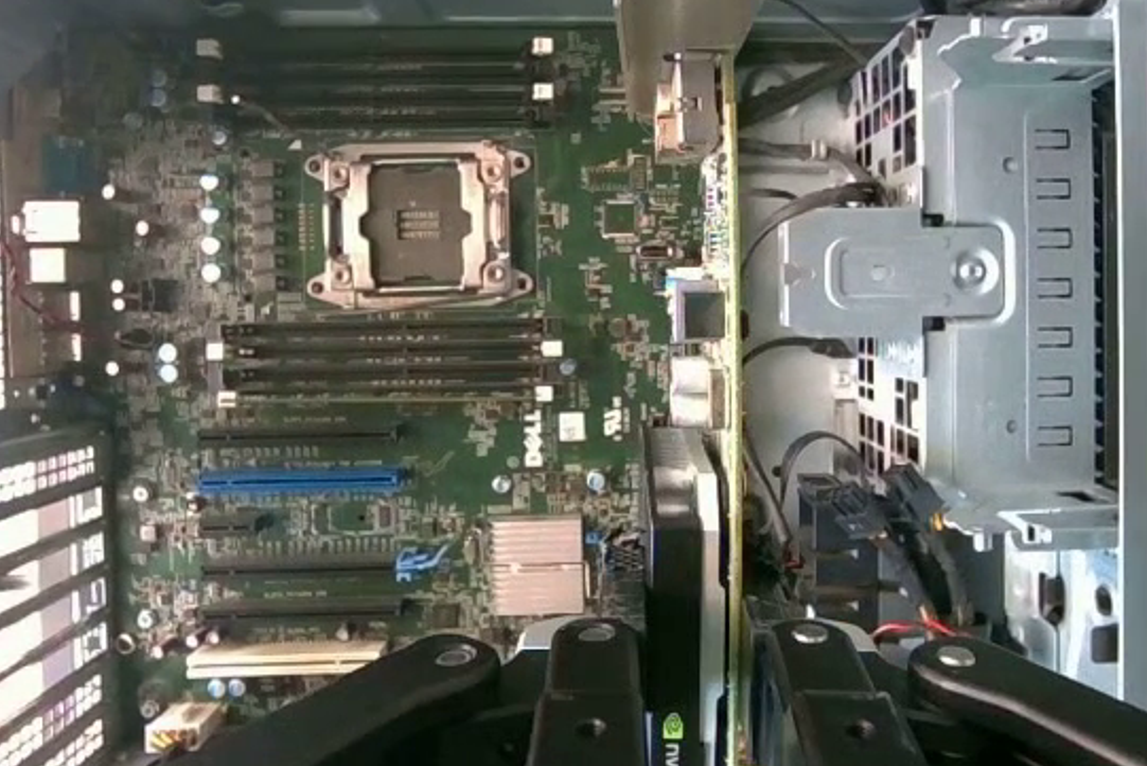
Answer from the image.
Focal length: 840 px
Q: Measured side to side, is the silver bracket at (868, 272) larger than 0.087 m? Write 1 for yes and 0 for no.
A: 0
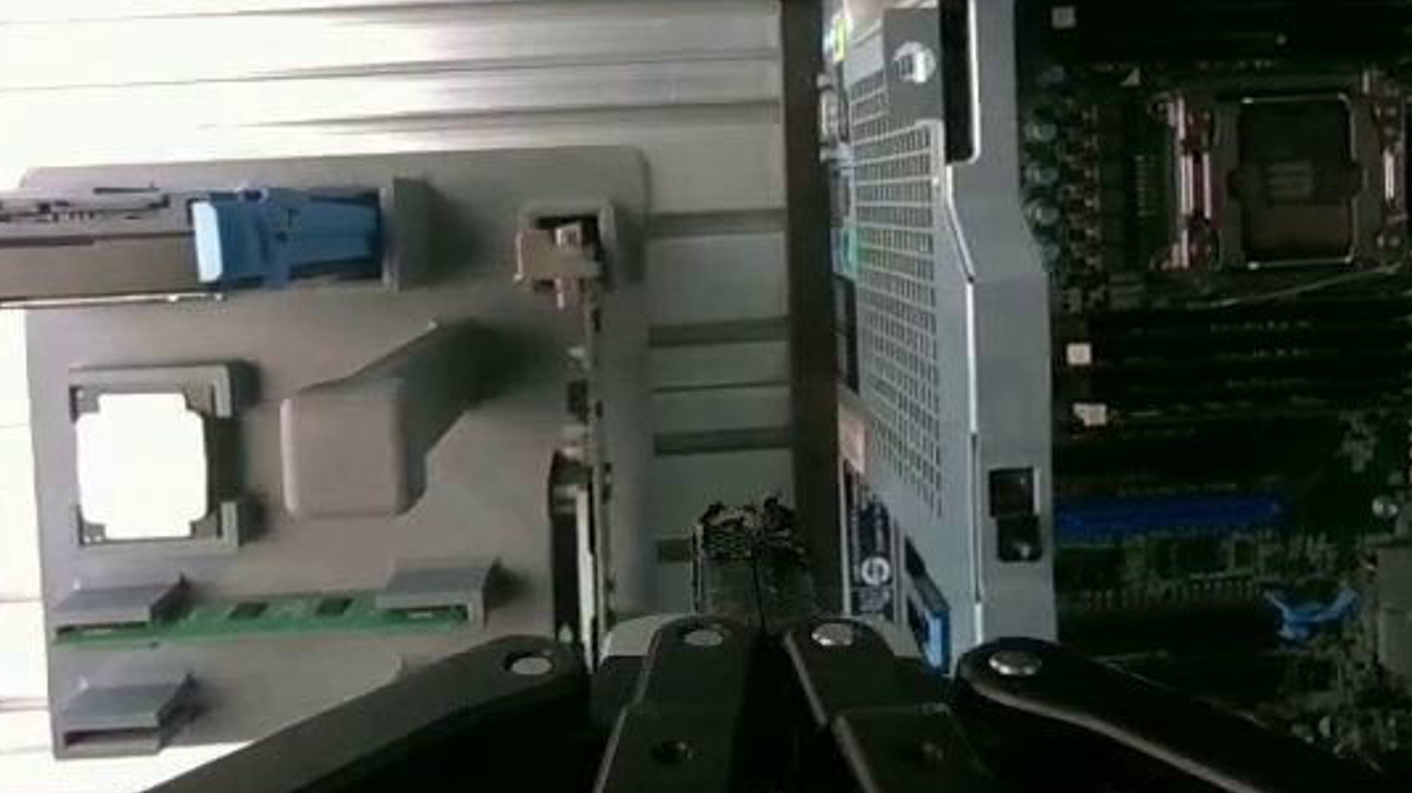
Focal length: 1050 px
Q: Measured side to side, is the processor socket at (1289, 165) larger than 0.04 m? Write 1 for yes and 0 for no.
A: 1
